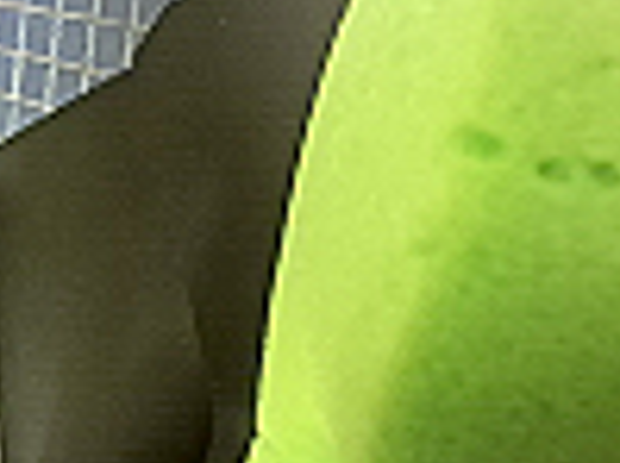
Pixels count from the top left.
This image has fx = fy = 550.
Which of these two is further from the camera: the spot at <184, 40>, the spot at <109, 334>?
The spot at <109, 334>.

ok so the spot at <72, 90> and the spot at <115, 284>, which one is further away from the camera in this shot
The spot at <72, 90>.

How far from the spot at <115, 284> is the spot at <72, 90>?
Approximately 40.6 centimeters.

What distance is the spot at <316, 3> from the camera at?
Approximately 22.3 centimeters.

the depth at the spot at <72, 272>?
Approximately 32.4 centimeters.

What's the depth to the spot at <140, 347>?
Approximately 29.3 centimeters.

How far is the spot at <316, 3> away from the spot at <184, 40>?
Approximately 6.5 centimeters.

Distance, the spot at <109, 334> to the spot at <140, 347>?
Approximately 2.4 centimeters.

